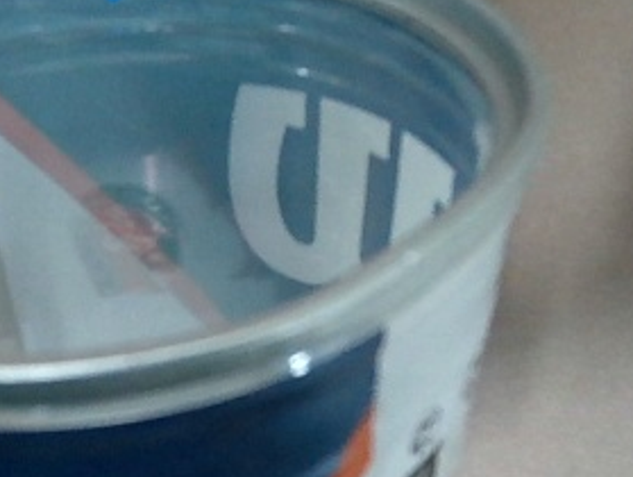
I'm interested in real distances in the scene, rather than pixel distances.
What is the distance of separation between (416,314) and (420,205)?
0.113ft

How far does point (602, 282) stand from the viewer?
13.8 centimetres

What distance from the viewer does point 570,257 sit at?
0.136m

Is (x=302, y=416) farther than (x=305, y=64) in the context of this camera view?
No

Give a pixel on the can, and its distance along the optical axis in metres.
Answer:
[119, 405], 0.054 metres

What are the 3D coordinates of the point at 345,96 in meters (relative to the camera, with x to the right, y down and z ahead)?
(0.003, -0.017, 0.113)

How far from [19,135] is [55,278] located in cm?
2.3

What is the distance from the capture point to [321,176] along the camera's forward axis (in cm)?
11.9

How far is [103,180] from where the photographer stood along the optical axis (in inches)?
4.73

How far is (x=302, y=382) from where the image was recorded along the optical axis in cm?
6.0

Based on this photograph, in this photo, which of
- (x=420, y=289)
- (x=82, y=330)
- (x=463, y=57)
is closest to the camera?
(x=420, y=289)

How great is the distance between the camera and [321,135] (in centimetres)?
11.6

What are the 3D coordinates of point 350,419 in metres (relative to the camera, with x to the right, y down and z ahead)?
(0.003, 0.014, 0.066)

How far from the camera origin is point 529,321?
5.62 inches

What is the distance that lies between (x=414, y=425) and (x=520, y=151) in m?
0.039

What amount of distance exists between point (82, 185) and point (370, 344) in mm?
68

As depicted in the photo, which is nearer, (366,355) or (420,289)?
(366,355)

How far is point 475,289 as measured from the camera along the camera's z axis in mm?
121
